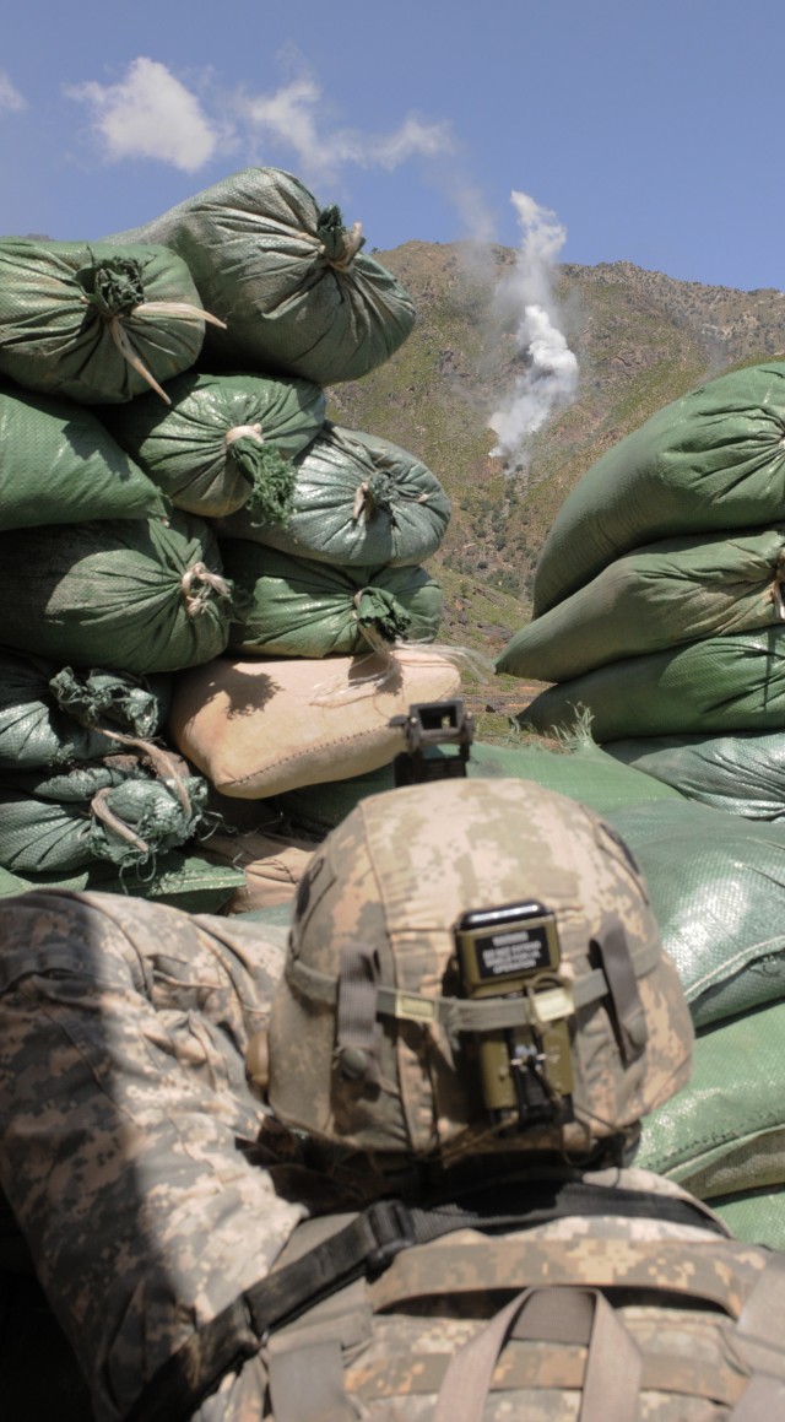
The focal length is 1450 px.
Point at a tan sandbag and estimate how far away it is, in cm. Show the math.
Pixel: (301, 715)
Edge pixels: (172, 739), (460, 685)
Apparent size = √((460 − 172)² + (739 − 685)²) = 293 px
Real size ≈ 35.4 cm
Depth = focal length × real size ÷ apparent size = 1450 × 35.4 ÷ 293 = 175.2 cm
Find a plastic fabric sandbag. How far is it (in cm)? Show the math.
Pixel: (283, 279)
Edge pixels: (172, 207), (389, 356)
Apparent size = √((389 − 172)² + (356 − 207)²) = 263 px
Real size ≈ 30.8 cm
Depth = focal length × real size ÷ apparent size = 1450 × 30.8 ÷ 263 = 169.8 cm
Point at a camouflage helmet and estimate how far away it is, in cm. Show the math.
Pixel: (509, 999)
Edge pixels: (279, 987), (675, 971)
Apparent size = √((675 − 279)² + (987 − 971)²) = 396 px
Real size ≈ 27.6 cm
Depth = focal length × real size ÷ apparent size = 1450 × 27.6 ÷ 396 = 101.1 cm
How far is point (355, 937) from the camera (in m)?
1.02
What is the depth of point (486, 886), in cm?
100.0
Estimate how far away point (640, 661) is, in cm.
226.4
